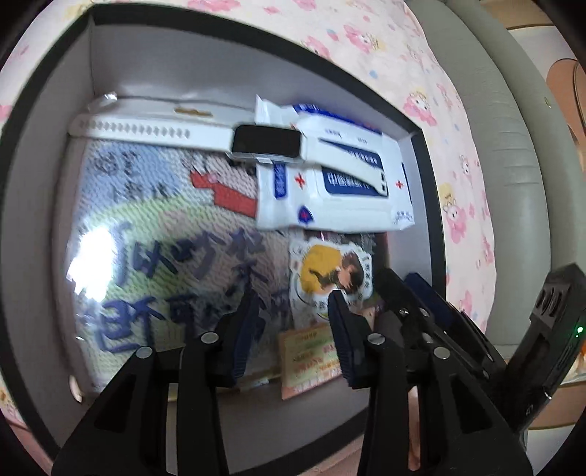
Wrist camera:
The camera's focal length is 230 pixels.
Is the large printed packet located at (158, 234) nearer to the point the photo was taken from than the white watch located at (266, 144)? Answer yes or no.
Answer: yes
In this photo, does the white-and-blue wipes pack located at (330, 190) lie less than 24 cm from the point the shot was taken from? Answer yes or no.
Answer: yes
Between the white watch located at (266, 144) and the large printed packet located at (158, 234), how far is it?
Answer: 87 mm
